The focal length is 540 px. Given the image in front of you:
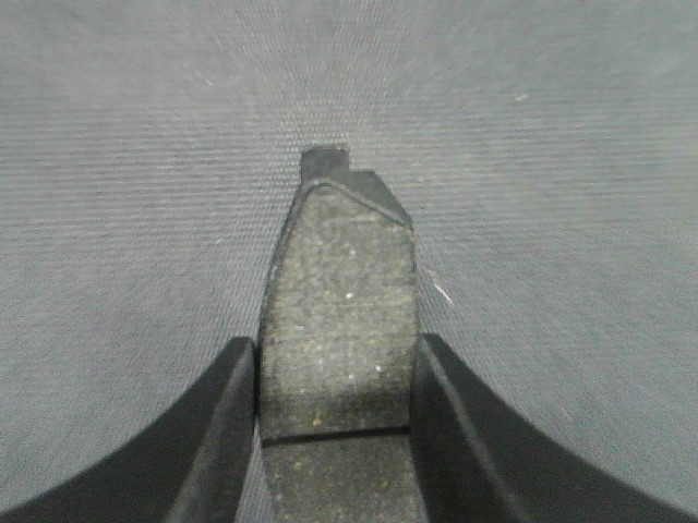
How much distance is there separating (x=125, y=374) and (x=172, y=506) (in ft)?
0.424

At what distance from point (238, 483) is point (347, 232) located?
52 millimetres

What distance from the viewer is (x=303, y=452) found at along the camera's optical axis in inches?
4.29

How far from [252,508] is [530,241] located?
12.8 cm

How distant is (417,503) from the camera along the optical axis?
0.117 m

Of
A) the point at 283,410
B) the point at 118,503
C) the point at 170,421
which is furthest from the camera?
the point at 283,410

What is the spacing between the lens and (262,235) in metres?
0.186

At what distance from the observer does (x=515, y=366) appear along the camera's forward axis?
0.183 m

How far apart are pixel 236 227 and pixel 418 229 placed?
6.3 centimetres

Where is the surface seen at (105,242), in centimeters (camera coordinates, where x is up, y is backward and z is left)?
(-0.2, -18.5, 7.9)

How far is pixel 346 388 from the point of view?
0.357 feet

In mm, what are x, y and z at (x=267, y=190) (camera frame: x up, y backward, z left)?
(16, -188, 24)

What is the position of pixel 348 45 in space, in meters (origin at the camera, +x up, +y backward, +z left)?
(0.070, -0.197, -0.005)

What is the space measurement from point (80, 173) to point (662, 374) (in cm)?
21.1

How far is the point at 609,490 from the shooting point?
65mm

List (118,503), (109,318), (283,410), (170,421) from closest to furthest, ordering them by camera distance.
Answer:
(118,503) → (170,421) → (283,410) → (109,318)

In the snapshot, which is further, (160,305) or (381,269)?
(160,305)

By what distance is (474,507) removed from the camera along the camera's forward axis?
7.3 cm

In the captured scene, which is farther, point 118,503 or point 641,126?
point 641,126

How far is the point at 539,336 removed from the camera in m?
0.184

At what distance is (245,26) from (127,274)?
98mm

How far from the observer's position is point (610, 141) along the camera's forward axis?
194mm

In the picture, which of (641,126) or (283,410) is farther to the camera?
(641,126)
